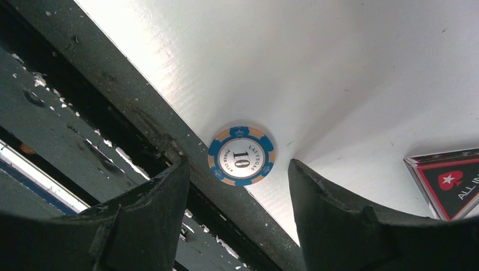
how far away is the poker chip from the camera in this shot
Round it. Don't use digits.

Six inches

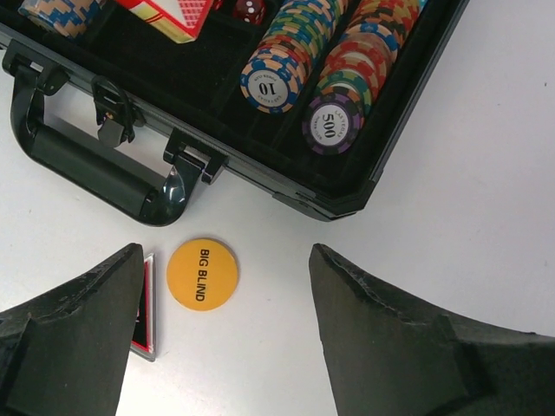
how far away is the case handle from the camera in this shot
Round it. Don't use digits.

Nine inches

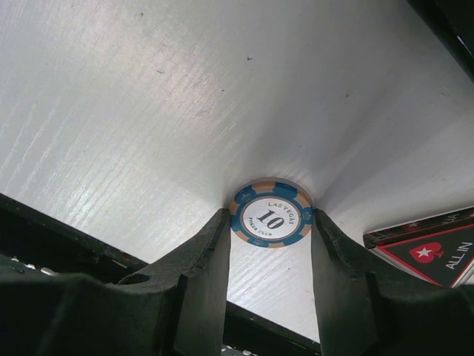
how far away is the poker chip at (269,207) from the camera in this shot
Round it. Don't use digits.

Six inches

